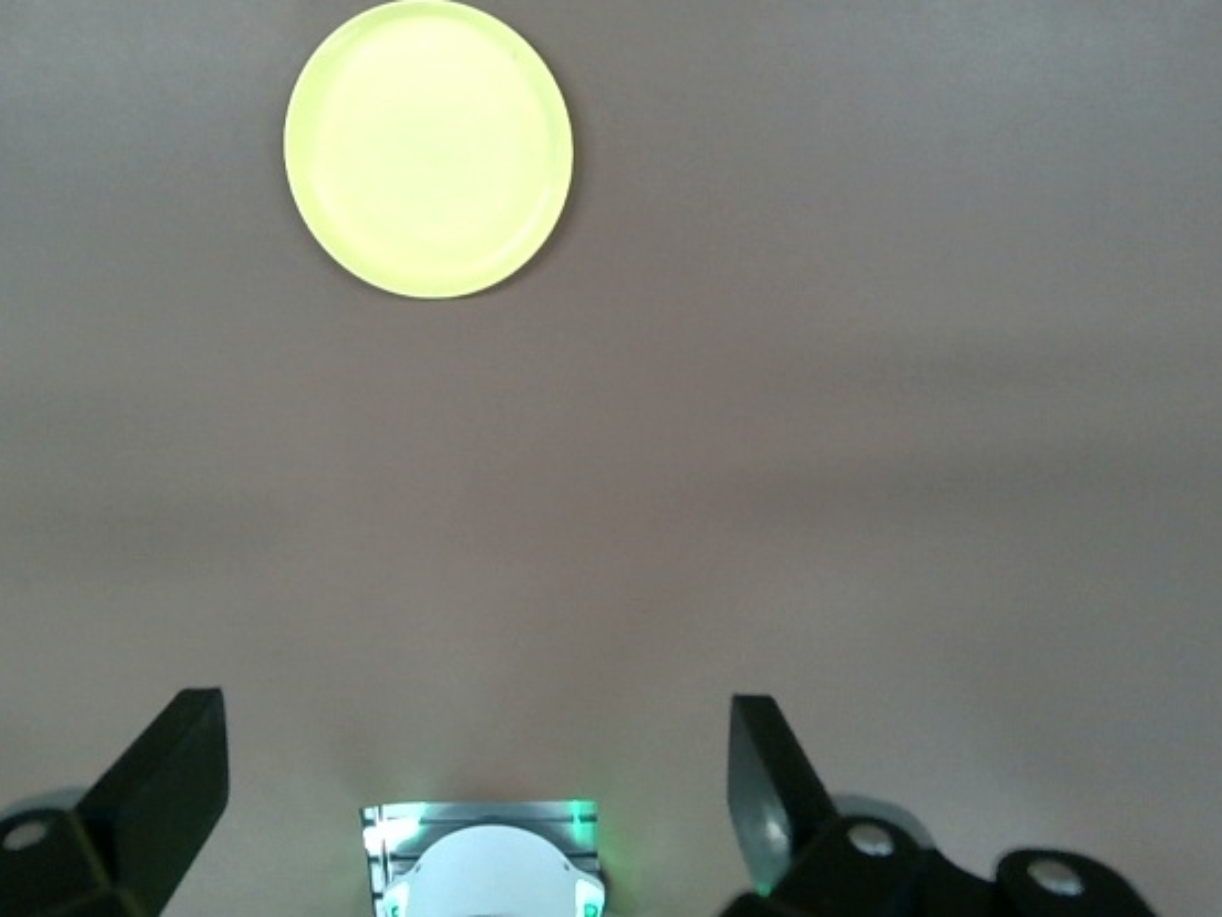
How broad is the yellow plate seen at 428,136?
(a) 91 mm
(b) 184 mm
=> b
